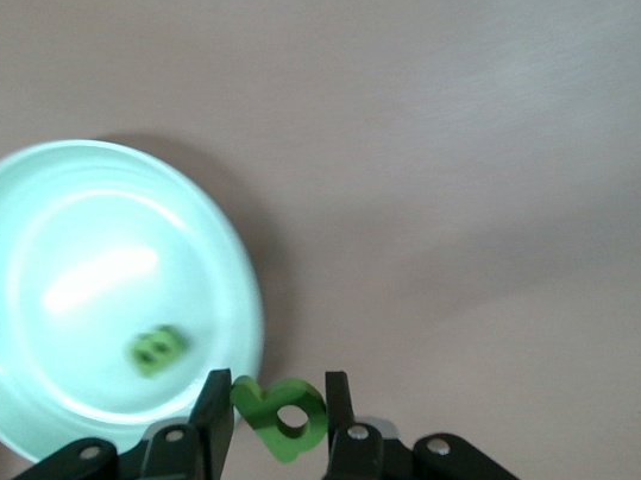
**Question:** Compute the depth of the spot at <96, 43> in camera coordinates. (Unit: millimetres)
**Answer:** Somewhere near 260 mm.

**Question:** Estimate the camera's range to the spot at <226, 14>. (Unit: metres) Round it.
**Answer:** About 0.25 m.

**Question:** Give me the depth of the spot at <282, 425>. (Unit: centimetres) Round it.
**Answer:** I'd estimate 15 cm.

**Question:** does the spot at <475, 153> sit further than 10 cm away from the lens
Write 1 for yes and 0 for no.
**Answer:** 1

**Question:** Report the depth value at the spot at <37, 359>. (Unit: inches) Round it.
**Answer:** Somewhere near 11 in.

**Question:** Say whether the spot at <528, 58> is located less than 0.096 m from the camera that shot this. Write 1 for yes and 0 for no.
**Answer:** 0

